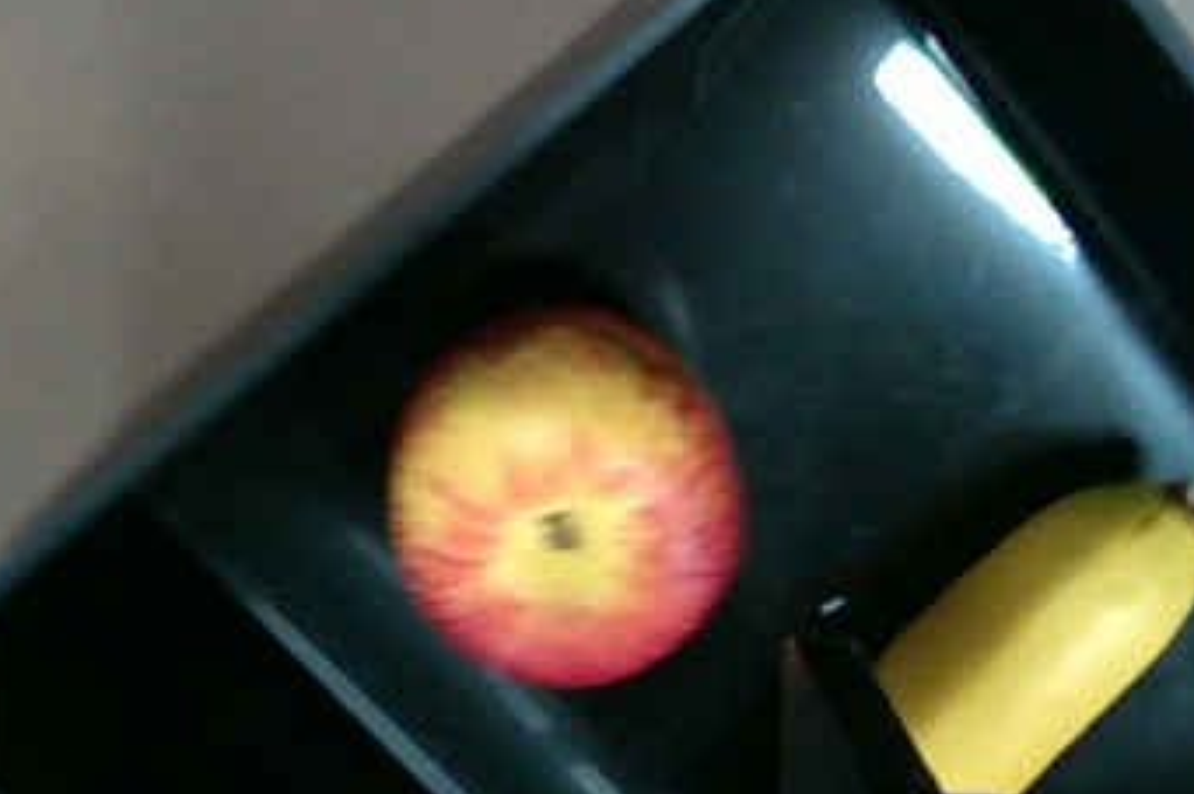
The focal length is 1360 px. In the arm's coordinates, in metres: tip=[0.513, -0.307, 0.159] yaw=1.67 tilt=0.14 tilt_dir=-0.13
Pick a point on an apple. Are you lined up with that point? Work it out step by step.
Apple: at (565, 466)
Where the gripper would land: (434, 395)
Error right in the image ≈ 0.025 m
Error up in the image ≈ -0.009 m
Image right, in the arm's axes = (cos(yaw), sin(yaw)) = (cos(1.67), sin(1.67)) = (-0.099, 0.995)
Image up, in the arm's axes = (-sin(yaw), cos(yaw)) = (-0.995, -0.099)
Move = error right * image right + error up * image up = 0.025 * (-0.099, 0.995) + (-0.009) * (-0.995, -0.099) = (0.006, 0.026) m
Goal = tip + move = (0.513, -0.307) + (0.006, 0.026) = (0.519, -0.281) m
Distance to move = sqrt(0.006^2 + 0.026^2) = 0.027 m
Lined up (within 0.02 m)? 0.027 >= 0.02, so no
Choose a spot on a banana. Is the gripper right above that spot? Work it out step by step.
Banana: at (1045, 631)
Where the gripper would land: (434, 395)
Error right in the image ≈ 0.132 m
Error up in the image ≈ -0.064 m
Image right, in the arm's axes = (cos(yaw), sin(yaw)) = (cos(1.67), sin(1.67)) = (-0.099, 0.995)
Image up, in the arm's axes = (-sin(yaw), cos(yaw)) = (-0.995, -0.099)
Move = error right * image right + error up * image up = 0.132 * (-0.099, 0.995) + (-0.064) * (-0.995, -0.099) = (0.051, 0.138) m
Goal = tip + move = (0.513, -0.307) + (0.051, 0.138) = (0.564, -0.169) m
Distance to move = sqrt(0.051^2 + 0.138^2) = 0.147 m
Lined up (within 0.02 m)? 0.147 >= 0.02, so no
